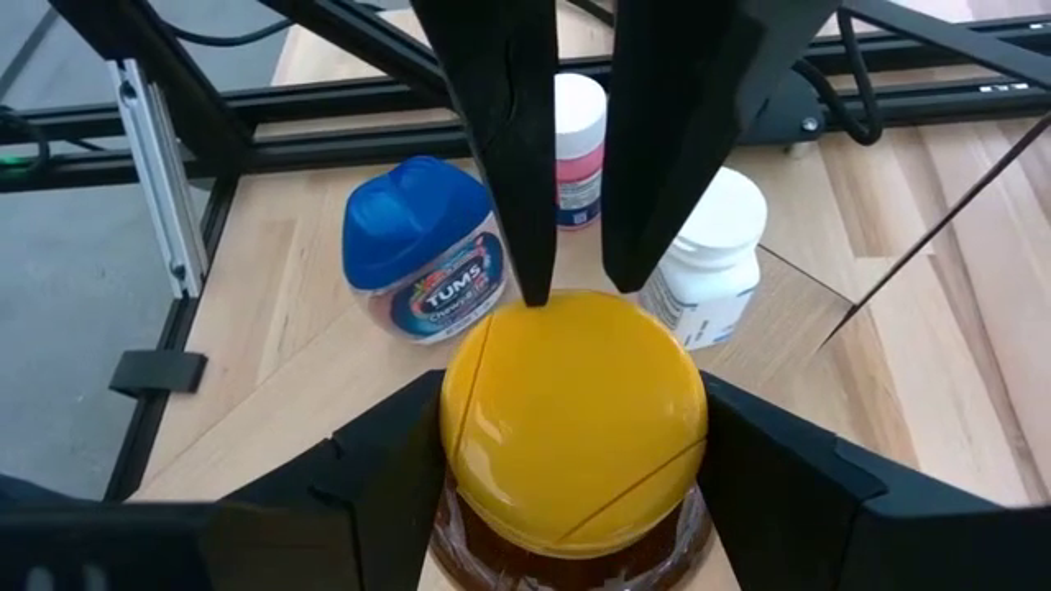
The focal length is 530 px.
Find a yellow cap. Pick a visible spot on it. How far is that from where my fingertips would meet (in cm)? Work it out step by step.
Where the fingertips would meet: pixel (574, 389), depth ≈ 10.9 cm
Yellow cap: pixel (575, 411), depth ≈ 8.6 cm
Forward = object depth − fingertip depth = 8.6 − 10.9 = -2.3 cm
Right of the fingertips ≈ -0.2 cm
Down from the fingertips ≈ 0.0 cm
Total distance = √(forward² + right² + down²) = √((-2.3)² + (-0.2)² + 0.0²) = 2.3 cm
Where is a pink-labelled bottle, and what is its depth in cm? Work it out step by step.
Pixel: (578, 91)
Opposite edges: (581, 76), (581, 225)
Size in the image = 225 − 76 = 149 px
True size ≈ 7.6 cm
Depth = focal length × true size ÷ size in the image = 530 × 7.6 ÷ 149 = 27.0 cm
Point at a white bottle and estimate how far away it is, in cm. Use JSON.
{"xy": [695, 294], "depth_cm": 21.0}
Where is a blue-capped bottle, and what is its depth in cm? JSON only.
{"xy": [421, 240], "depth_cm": 21.2}
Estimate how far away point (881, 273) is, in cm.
31.5
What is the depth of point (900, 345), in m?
0.294
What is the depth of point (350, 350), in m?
0.283
